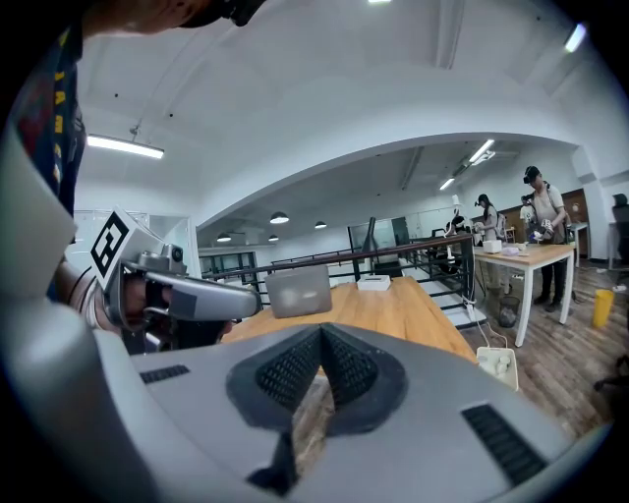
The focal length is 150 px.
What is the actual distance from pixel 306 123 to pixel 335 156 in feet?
2.668

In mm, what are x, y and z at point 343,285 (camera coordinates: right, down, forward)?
(192, 309, 1244)

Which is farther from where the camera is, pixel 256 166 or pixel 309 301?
pixel 256 166

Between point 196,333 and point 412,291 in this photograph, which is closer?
point 196,333

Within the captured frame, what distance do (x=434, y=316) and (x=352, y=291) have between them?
2.036ft

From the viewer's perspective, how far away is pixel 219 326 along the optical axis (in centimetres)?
10.7

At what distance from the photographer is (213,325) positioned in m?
0.105

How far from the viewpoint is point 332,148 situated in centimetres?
163.4

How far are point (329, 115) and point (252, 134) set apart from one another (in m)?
1.463

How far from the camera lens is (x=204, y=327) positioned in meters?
0.101

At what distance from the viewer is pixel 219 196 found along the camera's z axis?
8.249 ft

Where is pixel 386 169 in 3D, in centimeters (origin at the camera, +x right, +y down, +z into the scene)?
(228.8, -280.9, 456.0)

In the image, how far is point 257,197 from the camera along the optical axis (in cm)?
230.7

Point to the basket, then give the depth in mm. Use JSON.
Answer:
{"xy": [298, 291], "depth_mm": 747}

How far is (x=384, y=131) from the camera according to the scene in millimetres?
1385

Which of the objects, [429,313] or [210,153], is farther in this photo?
[210,153]

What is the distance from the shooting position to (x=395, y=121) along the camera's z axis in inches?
52.13

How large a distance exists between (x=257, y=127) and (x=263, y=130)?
0.192 metres
